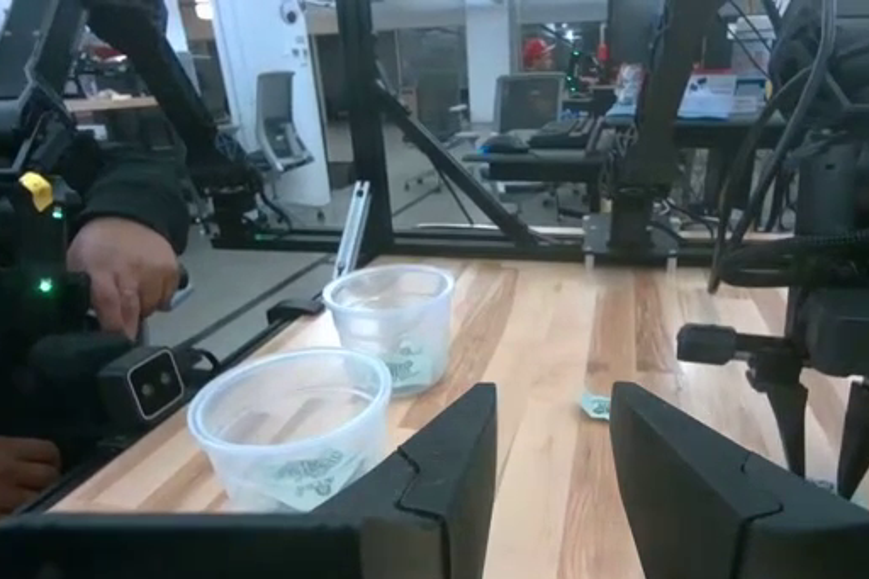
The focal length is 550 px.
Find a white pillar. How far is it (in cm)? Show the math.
Location: (491, 26)
Edges: (467, 61), (511, 61)
Size in the image = 511 − 467 = 44 px
Physical size ≈ 30.9 cm
Distance from the camera = focal length × physical size / size in the image = 550 × 30.9 / 44 = 386.2 cm
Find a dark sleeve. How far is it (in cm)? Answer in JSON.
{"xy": [129, 189], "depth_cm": 50.3}
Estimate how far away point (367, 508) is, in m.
0.060
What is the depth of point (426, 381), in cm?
45.7
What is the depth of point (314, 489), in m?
0.279
